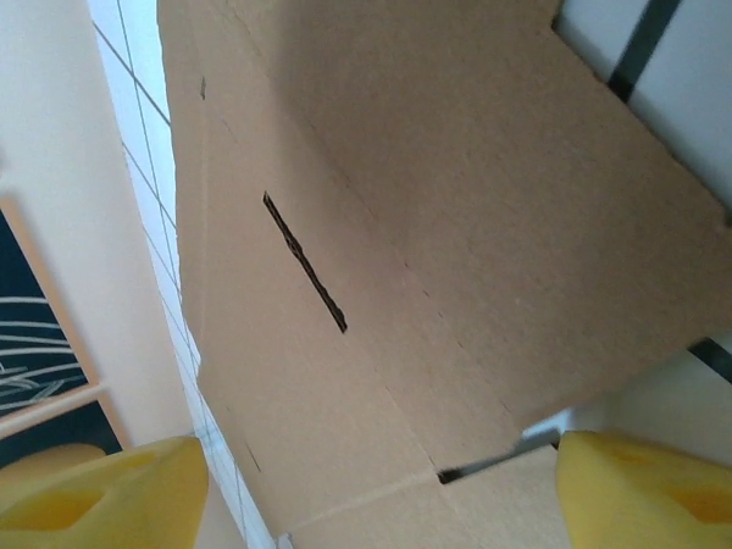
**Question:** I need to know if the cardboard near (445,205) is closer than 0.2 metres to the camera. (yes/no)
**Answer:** Yes

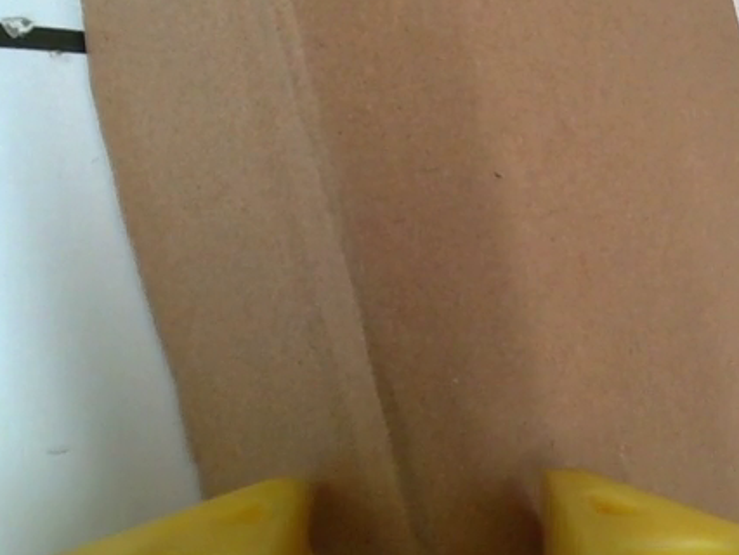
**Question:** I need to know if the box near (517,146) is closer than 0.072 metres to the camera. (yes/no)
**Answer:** No

